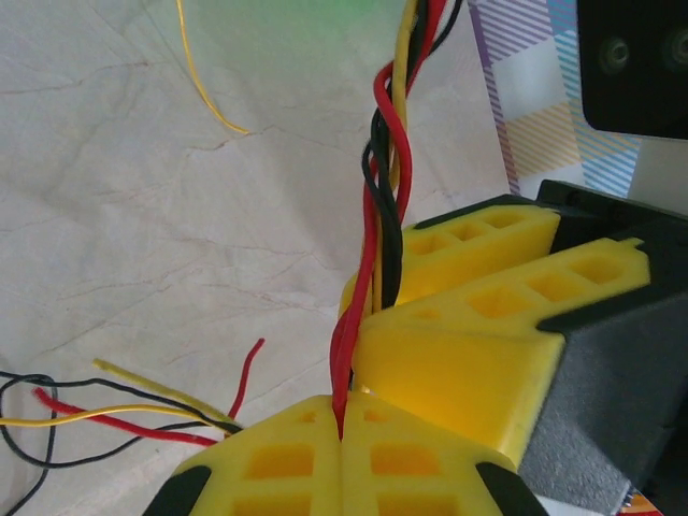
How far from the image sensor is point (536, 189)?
2.063 ft

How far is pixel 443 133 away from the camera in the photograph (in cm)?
44.7

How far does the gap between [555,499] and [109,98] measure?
0.226m

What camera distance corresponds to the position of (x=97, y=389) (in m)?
0.177

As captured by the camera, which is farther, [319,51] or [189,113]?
[319,51]

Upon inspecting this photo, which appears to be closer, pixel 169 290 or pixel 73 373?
pixel 73 373

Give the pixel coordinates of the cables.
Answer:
(387,194)

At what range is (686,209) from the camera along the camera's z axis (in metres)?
0.110

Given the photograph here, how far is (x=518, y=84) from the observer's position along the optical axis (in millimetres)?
609

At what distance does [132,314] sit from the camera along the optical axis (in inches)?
7.57

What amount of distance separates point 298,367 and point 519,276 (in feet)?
0.627

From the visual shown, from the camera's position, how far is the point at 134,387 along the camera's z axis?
0.189 metres

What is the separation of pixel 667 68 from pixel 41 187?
21.4 cm

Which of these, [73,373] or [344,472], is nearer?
[344,472]

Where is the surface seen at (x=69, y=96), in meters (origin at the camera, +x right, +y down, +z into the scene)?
(-0.119, -0.072, 0.185)

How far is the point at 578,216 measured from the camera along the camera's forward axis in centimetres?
11.5

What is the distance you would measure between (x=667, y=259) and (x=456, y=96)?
447 mm

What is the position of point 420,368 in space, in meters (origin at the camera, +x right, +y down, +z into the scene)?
(0.016, 0.021, 0.082)
